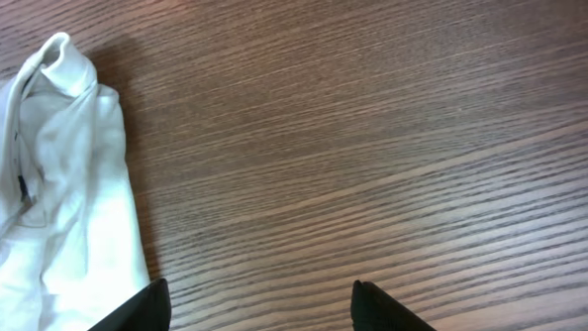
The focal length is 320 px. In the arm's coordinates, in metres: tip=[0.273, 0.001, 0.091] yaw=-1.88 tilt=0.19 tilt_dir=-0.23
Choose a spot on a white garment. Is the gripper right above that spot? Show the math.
White garment: at (51, 236)
Going straight down, the gripper lands at: (271, 194)
Offset right in the image ≈ -0.124 m
Offset up in the image ≈ -0.020 m
Image right, in the arm's axes = (cos(yaw), sin(yaw)) = (cos(-1.88), sin(-1.88)) = (-0.304, -0.953)
Image up, in the arm's axes = (-sin(yaw), cos(yaw)) = (0.953, -0.304)
Move = offset right × image right + offset up × image up = -0.124 × (-0.304, -0.953) + (-0.020) × (0.953, -0.304) = (0.019, 0.124) m
Target = tip + move = (0.273, 0.001) + (0.019, 0.124) = (0.292, 0.125) m
Distance to move = √(0.019² + 0.124²) = 0.125 m
Lined up (within 0.02 m)? 0.125 ≥ 0.02, so no
